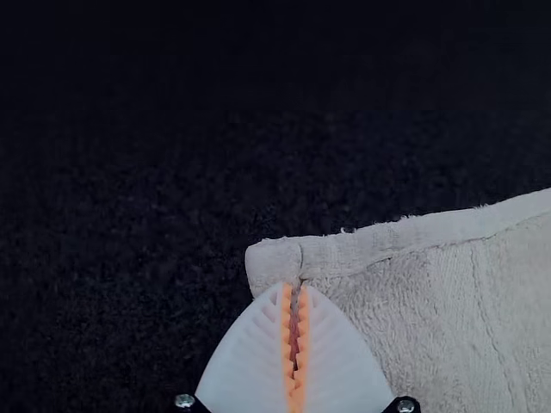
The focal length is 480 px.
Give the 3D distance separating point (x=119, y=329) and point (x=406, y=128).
14.3 centimeters.

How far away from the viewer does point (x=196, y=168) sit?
17.5 centimeters.

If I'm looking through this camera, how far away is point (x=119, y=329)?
14.5 centimeters.

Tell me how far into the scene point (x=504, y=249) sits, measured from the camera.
14.0 centimeters.

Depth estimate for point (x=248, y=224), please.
16.9 centimeters.

